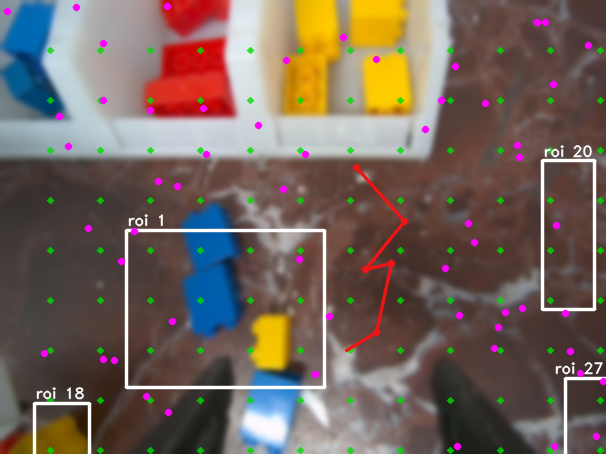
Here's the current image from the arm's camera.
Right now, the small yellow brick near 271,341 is 119 millimeters from the gripper tips.
